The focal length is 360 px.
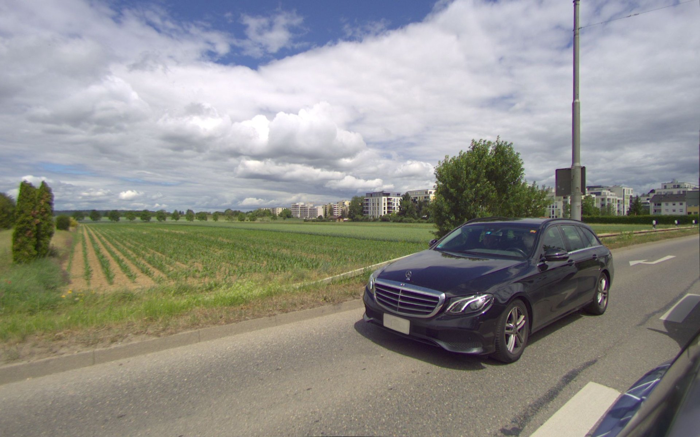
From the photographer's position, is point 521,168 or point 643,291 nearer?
point 643,291

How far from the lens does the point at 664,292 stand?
7.13 metres

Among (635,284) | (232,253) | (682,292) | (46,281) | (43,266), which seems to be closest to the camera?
(682,292)

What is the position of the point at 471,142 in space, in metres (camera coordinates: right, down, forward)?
(3.64, -2.00, 10.39)

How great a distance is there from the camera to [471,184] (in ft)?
33.2

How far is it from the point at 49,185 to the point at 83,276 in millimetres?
5400

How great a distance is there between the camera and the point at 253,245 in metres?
29.6

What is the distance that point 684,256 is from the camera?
13.3 metres

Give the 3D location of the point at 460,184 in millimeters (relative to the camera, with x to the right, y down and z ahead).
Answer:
(3217, -812, 10087)

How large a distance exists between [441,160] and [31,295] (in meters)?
13.0

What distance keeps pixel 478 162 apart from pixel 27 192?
1963cm

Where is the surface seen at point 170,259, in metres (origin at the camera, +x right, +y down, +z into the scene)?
(-9.72, 2.38, 20.06)

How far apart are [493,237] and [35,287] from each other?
1277 centimetres

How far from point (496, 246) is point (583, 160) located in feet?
43.4

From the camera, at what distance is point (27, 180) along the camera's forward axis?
16.9m

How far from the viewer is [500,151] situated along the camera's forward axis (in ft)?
34.4

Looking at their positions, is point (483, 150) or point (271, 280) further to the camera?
point (271, 280)

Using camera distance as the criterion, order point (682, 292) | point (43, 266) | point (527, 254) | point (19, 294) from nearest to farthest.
point (527, 254) < point (682, 292) < point (19, 294) < point (43, 266)

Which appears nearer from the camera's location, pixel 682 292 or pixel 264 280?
pixel 682 292

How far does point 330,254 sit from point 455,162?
15534 mm

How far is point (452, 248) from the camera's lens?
5.11 meters

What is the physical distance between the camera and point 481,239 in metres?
6.14

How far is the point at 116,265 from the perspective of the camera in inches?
780
